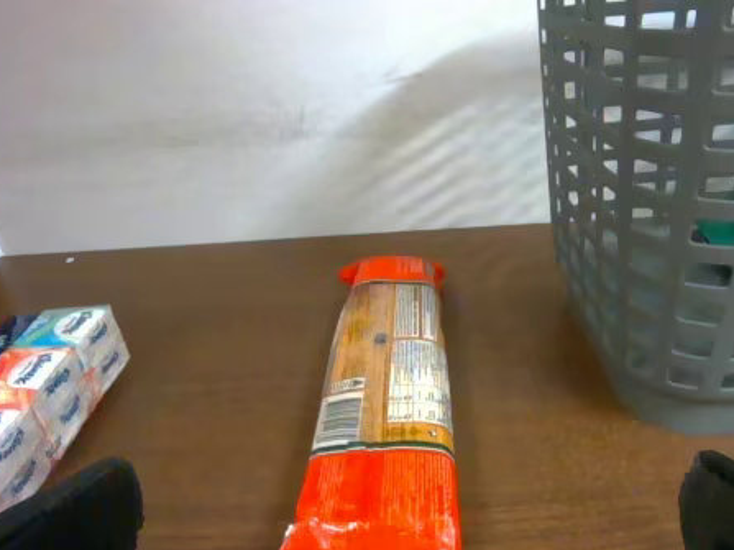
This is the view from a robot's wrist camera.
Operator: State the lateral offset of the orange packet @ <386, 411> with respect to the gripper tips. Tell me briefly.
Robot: Maybe 2.1 centimetres to the left.
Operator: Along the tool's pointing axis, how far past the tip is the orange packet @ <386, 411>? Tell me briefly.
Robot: About 17.9 centimetres, forward only.
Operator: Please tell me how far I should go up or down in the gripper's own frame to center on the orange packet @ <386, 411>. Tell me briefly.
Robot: The gripper should go 12.4 centimetres down.
